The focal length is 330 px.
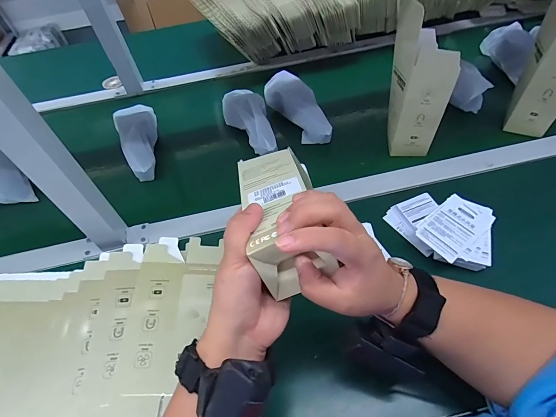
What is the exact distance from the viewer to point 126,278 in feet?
1.461

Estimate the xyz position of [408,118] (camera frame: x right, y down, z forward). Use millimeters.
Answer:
(202, -140, 515)

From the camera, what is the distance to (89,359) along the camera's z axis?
378mm

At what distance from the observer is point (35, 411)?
344 mm

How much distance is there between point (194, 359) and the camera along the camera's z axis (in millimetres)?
247

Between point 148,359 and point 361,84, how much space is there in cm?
72.7

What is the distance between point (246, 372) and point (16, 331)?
347mm

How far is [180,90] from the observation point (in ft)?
2.688

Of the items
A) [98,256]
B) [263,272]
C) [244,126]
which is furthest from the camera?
[244,126]

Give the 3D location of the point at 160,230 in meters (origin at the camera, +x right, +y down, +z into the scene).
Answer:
(-0.185, 0.034, 0.525)

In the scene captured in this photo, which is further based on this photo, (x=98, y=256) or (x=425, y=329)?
(x=98, y=256)

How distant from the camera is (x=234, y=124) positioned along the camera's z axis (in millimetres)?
644

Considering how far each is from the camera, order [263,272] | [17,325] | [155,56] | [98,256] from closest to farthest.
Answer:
[263,272] < [17,325] < [98,256] < [155,56]

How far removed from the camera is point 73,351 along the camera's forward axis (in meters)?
0.380

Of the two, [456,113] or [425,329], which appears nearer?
[425,329]

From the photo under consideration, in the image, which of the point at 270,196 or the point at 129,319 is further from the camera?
the point at 129,319

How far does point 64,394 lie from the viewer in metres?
0.353

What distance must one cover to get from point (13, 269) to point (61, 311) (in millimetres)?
125

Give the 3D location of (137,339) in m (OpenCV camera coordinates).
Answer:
(-0.169, 0.157, 0.399)

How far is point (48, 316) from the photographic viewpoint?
0.407 m

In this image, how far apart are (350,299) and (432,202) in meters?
0.309

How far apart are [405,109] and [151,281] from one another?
0.445 metres

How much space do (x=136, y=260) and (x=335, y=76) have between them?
65.0cm
